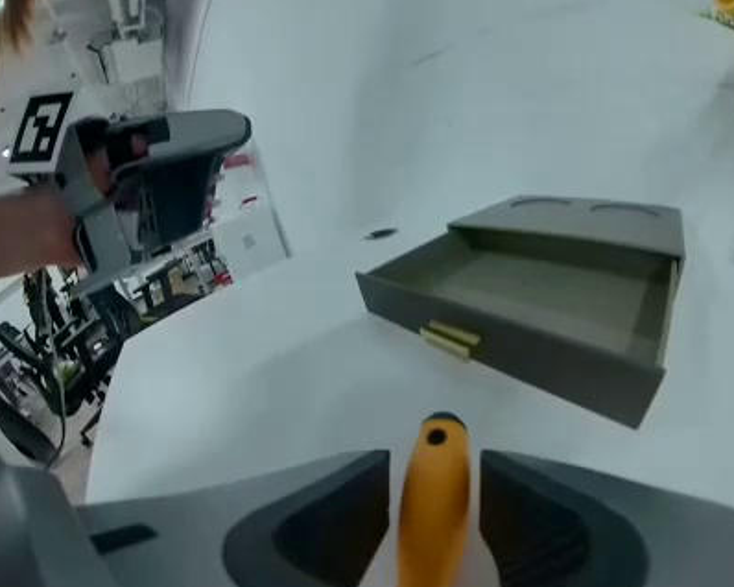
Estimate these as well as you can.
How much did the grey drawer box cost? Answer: The photo doesn't show what the drawer box cost, so I can't tell.
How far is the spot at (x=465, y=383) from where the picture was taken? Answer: ~17.5 cm
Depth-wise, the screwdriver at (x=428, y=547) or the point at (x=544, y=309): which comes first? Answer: The screwdriver
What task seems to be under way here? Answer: Probably putting an object into a drawer.
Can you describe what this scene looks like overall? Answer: The view looks over a white tabletop with an open, empty grey drawer box on it, while dark gripper jaws in the foreground are around an orange object with a black end. On the left, a hand holds another grey gripper device with a black-and-white square marker. Behind it is a cluttered room with chairs and equipment.
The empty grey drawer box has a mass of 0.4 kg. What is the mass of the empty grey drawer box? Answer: The empty grey drawer box has a mass of 0.4 kg.
